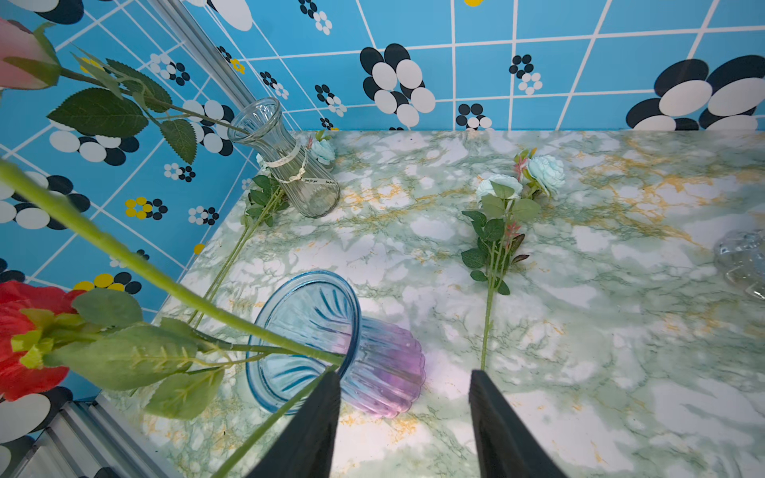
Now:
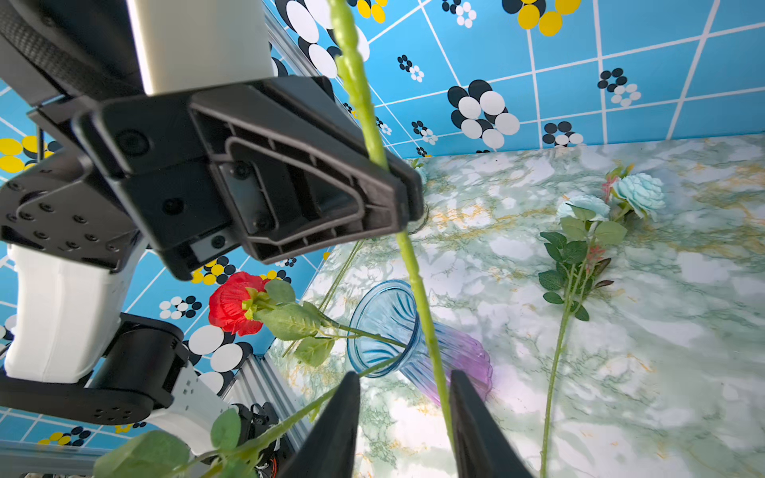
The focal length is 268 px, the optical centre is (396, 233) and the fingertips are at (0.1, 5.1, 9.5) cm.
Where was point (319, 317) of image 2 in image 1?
[194, 338]
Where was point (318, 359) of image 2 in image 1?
[195, 406]
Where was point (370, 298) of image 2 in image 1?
[280, 298]
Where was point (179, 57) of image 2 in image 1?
out of view
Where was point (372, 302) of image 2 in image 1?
[283, 303]
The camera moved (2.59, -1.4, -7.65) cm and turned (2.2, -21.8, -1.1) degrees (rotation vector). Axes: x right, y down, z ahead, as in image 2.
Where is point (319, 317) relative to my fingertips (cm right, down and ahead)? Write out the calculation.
Same point in image 1: (194, 338)
Lens distortion: small, but non-square pixels can throw off triangulation
Depth by eye ≈ 29.9 cm
Right of the camera ≈ -8.7 cm
Down from the camera ≈ 8.7 cm
From the fingertips = (right, down, depth) - fingertips = (-8.7, 8.7, 29.9) - (0.1, 5.1, 9.5) = (-8.8, 3.6, 20.4) cm
Between the fingers? no
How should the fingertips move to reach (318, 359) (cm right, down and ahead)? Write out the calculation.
Same point in image 1: (195, 406)
Lens distortion: small
With the camera's turn undone = (195, 406) rotated by (-2.2, 21.8, 1.1) degrees = (319, 386)
Shift in y = 386 - 359 = 27 px
Pixels from centre = 386 - 233 = 153 px
Depth = (focal length · move down - pixels from centre · move ahead) / shift = (268 · (-1.4) - 153 · (-7.65)) / 27 = (-375.2 - (-1170.45)) / 27 = 795.25 / 27 = 29.5 cm
Right of the camera ≈ -8.7 cm
Down from the camera ≈ 12.9 cm
From the fingertips = (right, down, depth) - fingertips = (-8.7, 12.9, 29.5) - (0.1, 5.1, 9.5) = (-8.8, 7.8, 20.0) cm
Between the fingers? no
